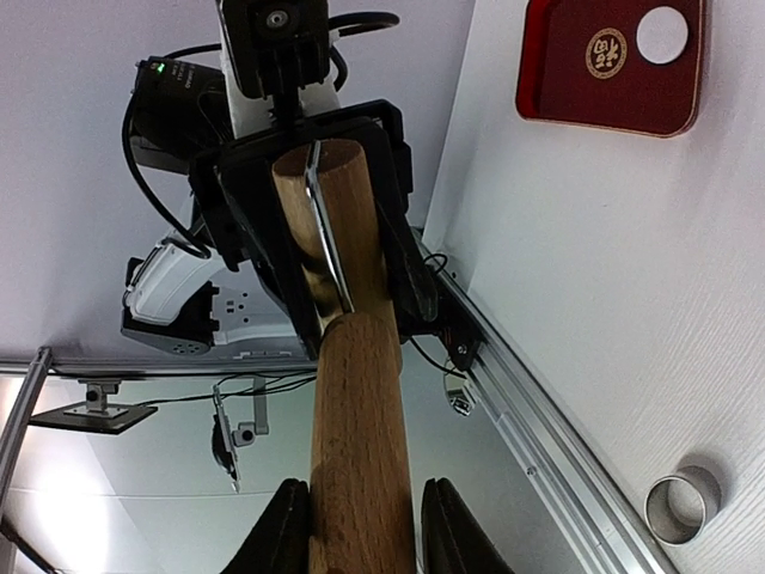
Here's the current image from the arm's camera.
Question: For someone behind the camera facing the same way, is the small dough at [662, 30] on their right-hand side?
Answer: yes

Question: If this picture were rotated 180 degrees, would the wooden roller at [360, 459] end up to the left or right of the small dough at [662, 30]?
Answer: right

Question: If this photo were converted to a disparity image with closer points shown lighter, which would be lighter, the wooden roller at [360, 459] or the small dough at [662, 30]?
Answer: the wooden roller

